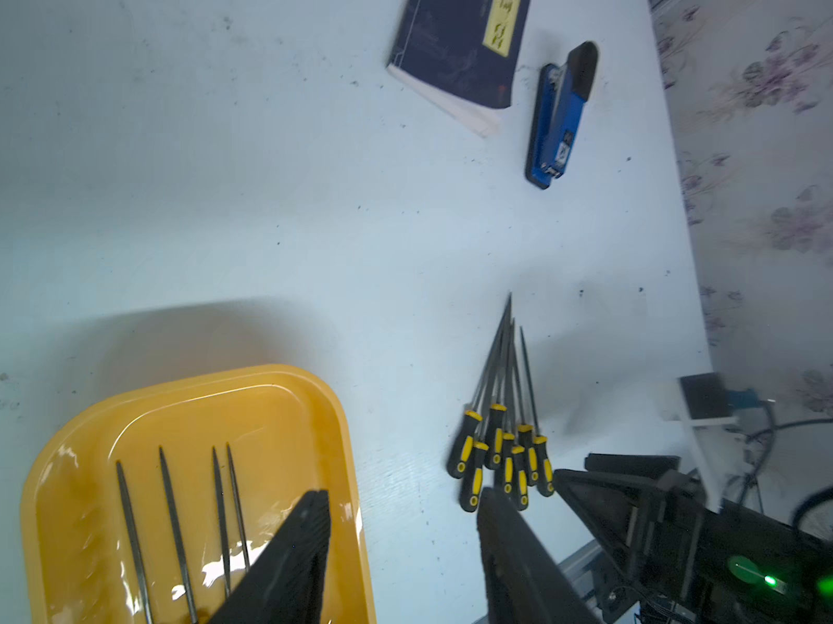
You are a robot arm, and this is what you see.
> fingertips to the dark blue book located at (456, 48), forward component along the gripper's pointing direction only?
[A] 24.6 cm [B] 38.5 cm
B
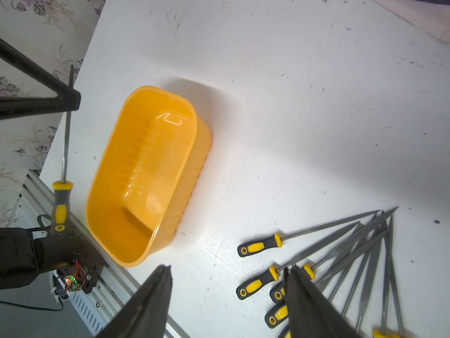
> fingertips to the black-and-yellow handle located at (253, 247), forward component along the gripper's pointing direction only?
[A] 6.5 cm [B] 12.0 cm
B
